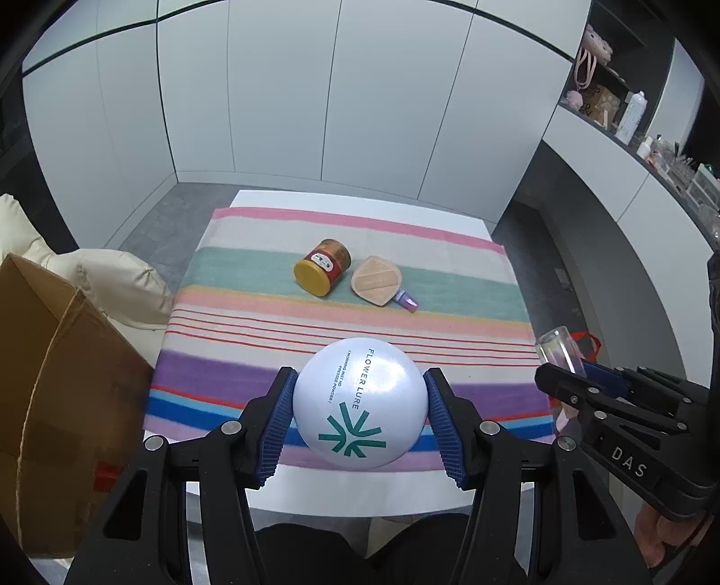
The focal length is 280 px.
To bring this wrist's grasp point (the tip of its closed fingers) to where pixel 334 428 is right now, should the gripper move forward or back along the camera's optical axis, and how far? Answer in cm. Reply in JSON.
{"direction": "back", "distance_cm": 3.1}

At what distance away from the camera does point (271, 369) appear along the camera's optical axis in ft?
1.04

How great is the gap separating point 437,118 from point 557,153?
50.3 cm

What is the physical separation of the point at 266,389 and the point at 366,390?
233 mm

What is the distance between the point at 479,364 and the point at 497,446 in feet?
1.07

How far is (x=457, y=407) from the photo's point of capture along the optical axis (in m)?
0.09

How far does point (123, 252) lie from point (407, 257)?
46.4 cm

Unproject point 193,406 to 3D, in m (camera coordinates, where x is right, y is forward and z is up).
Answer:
(-0.195, 0.270, -0.120)

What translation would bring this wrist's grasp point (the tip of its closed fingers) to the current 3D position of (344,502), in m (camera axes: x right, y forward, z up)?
(-0.014, 0.109, -0.176)

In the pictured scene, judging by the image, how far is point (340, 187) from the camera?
1.25 metres

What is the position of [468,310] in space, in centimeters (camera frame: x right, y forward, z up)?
(17.3, 41.0, -0.9)

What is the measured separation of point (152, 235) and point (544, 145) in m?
2.30

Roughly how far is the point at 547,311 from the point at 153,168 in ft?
6.88

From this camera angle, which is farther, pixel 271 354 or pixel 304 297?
pixel 304 297

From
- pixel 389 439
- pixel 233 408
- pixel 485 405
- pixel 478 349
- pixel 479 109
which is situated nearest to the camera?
pixel 389 439

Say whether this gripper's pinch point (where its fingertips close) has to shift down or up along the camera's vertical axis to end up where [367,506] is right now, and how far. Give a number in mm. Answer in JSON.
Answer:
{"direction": "down", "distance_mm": 182}

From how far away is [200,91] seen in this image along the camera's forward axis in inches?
32.78

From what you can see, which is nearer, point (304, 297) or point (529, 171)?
point (304, 297)

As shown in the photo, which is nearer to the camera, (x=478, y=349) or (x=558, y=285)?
(x=478, y=349)

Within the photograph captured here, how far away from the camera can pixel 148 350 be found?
33.8 centimetres

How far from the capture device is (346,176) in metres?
1.19

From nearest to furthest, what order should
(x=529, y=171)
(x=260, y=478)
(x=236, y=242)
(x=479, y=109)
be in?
1. (x=260, y=478)
2. (x=236, y=242)
3. (x=479, y=109)
4. (x=529, y=171)

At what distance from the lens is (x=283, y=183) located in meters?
1.26

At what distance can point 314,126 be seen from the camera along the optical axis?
3.278ft

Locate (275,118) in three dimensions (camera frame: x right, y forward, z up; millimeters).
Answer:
(-361, 971, 814)

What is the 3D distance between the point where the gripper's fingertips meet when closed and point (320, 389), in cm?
2.9

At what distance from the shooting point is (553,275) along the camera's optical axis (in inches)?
48.64
